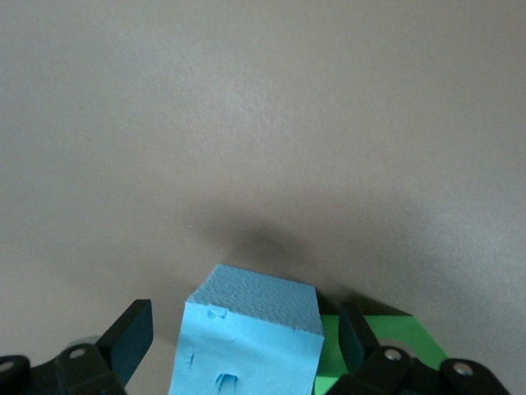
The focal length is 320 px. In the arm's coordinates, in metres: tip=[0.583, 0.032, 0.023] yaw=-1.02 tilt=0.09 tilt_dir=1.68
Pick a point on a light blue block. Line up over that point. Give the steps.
Light blue block: at (247, 337)
Where the gripper would land: (245, 321)
Error right in the picture ~ 0.007 m
Error up in the picture ~ 0.009 m (as if seen from straight overhead; perspective puts the point's pixel below the landing spot)
Picture right, in the arm's axes = (cos(yaw), sin(yaw)) = (cos(-1.02), sin(-1.02)) = (0.523, -0.852)
Picture up, in the arm's axes = (-sin(yaw), cos(yaw)) = (0.852, 0.523)
Move = error right * picture right + error up * picture up = 0.007 * (0.523, -0.852) + 0.009 * (0.852, 0.523) = (0.011, -0.001) m
New position = tip + move = (0.583, 0.032) + (0.011, -0.001) = (0.594, 0.031) m
Length of the move = sqrt(0.011**2 + (-0.001)**2) = 0.011 m
Lined up before the move (within 0.02 m)? 0.011 < 0.02, so yes
